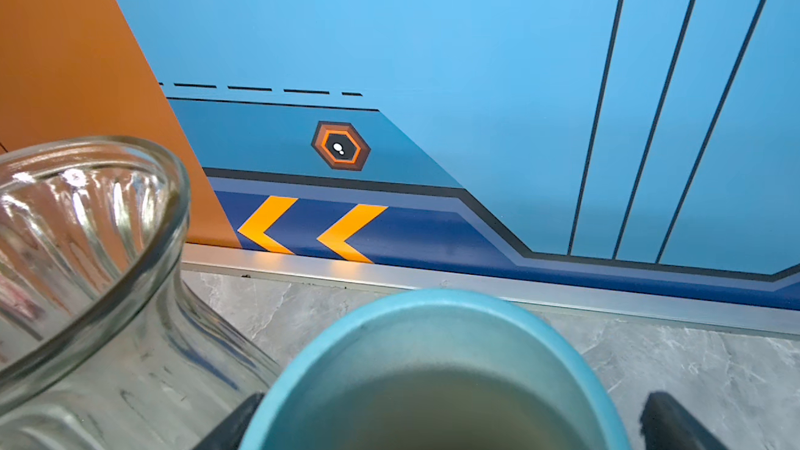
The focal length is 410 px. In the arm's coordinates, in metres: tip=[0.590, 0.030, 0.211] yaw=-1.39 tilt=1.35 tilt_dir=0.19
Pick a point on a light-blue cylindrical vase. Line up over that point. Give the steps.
Light-blue cylindrical vase: pixel (432, 300)
Spot straight below the gripper: below the picture
Offset right in the picture ≈ -0.004 m
Offset up in the picture ≈ 0.015 m
Picture right, in the arm's axes = (cos(yaw), sin(yaw)) = (cos(-1.39), sin(-1.39)) = (0.180, -0.984)
Picture up, in the arm's axes = (-sin(yaw), cos(yaw)) = (0.984, 0.180)
Move = offset right × picture right + offset up × picture up = -0.004 × (0.180, -0.984) + 0.015 × (0.984, 0.180) = (0.014, 0.007) m
Target = tip + move = (0.590, 0.030) + (0.014, 0.007) = (0.604, 0.037) m
Distance to move = √(0.014² + 0.007²) = 0.016 m
Lined up already (within 0.02 m)? 0.016 < 0.02, so yes
